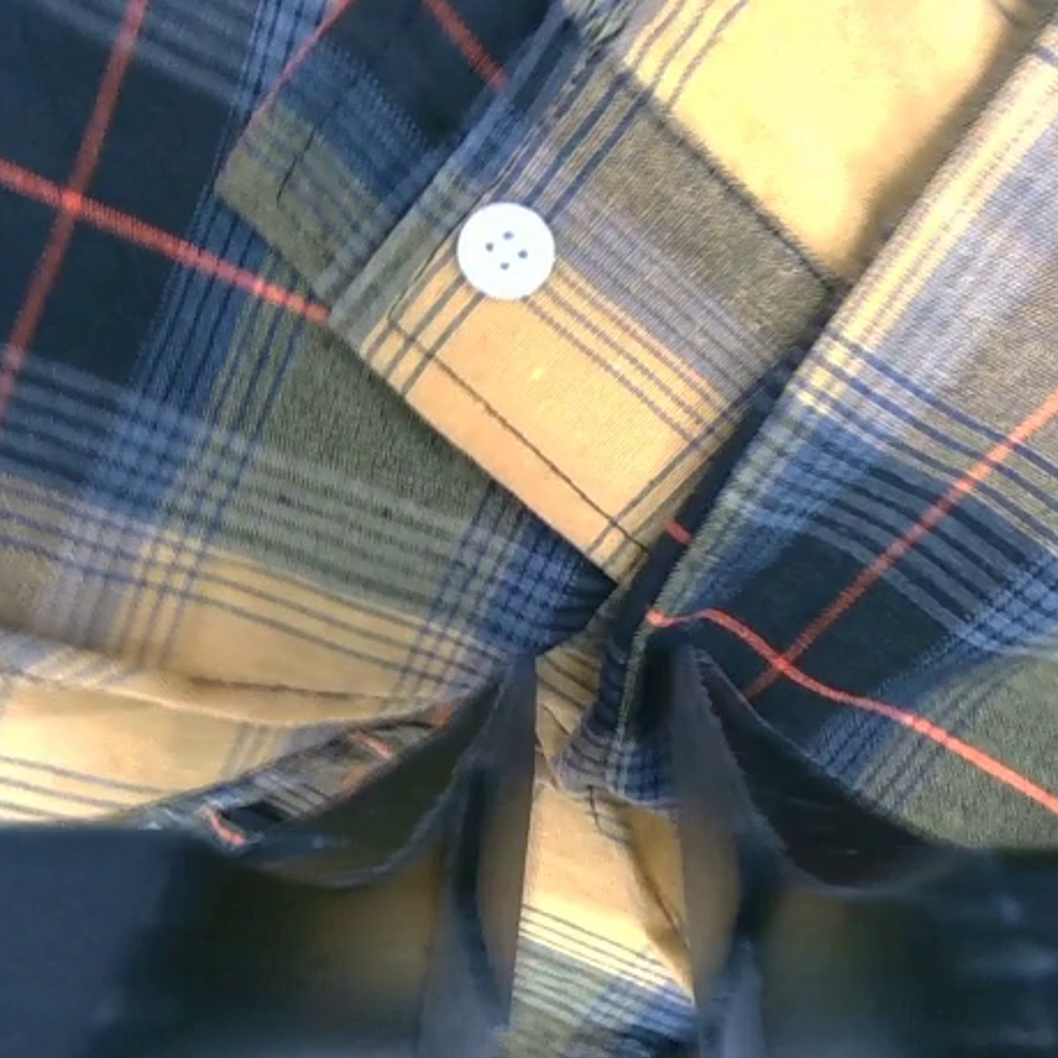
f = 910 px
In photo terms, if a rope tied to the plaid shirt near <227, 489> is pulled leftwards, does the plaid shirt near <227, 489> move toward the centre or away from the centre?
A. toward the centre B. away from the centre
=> B. away from the centre
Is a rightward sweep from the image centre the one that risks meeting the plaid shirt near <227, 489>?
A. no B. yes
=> A. no
